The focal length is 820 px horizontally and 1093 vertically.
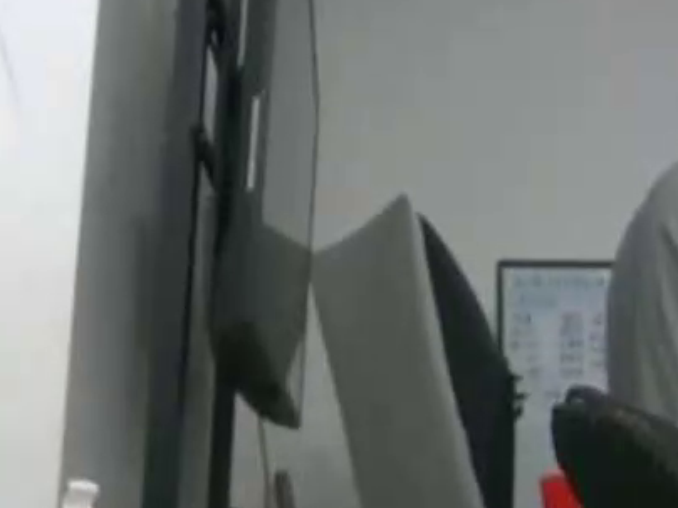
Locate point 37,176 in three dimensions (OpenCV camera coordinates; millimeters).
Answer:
(-375, -75, 975)

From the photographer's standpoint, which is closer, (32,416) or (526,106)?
(32,416)

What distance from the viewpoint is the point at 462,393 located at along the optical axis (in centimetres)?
187.1

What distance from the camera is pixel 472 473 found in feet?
6.034

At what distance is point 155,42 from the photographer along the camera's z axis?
124.6 cm

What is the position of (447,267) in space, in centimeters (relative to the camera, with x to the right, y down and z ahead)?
(22.9, 2.7, 190.5)

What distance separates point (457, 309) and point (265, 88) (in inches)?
41.59

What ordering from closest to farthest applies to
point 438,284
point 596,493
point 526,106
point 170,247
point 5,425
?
point 596,493 < point 5,425 < point 170,247 < point 438,284 < point 526,106

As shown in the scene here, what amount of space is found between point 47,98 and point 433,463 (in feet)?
3.963

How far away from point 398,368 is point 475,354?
7.34 inches

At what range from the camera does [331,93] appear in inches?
138.64

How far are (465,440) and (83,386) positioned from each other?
106.0 cm

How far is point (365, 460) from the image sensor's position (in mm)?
2183

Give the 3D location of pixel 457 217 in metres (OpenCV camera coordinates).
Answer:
(0.444, -0.102, 3.400)

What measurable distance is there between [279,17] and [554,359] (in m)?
2.045

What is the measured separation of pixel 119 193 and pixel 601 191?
103.73 inches

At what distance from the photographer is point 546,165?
11.254 feet

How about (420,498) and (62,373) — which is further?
(420,498)

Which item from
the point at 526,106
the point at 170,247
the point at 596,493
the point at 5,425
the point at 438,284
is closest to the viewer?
the point at 596,493

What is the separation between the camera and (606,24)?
3.541 m

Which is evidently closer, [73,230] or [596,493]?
[596,493]

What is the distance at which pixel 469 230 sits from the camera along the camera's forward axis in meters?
3.386

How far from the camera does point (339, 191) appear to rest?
3435 mm
